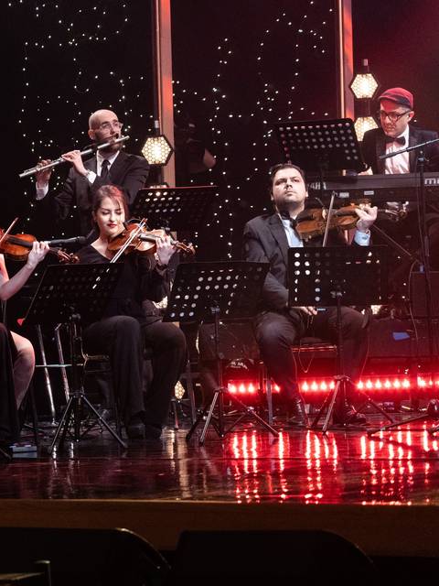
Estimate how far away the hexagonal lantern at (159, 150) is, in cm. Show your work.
Endpoints: (141, 150), (173, 150)
True size ≈ 23.5 cm
Size in the image = 173 - 141 = 32 px
Focal length ≈ 2140 px
Distance from the camera = focal length × true size / size in the image = 2140 × 23.5 / 32 = 1571.6 cm
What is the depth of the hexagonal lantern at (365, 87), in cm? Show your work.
Endpoints: (350, 86), (378, 86)
True size ≈ 23.3 cm
Size in the image = 378 - 350 = 28 px
Distance from the camera = focal length × true size / size in the image = 2140 × 23.3 / 28 = 1780.8 cm
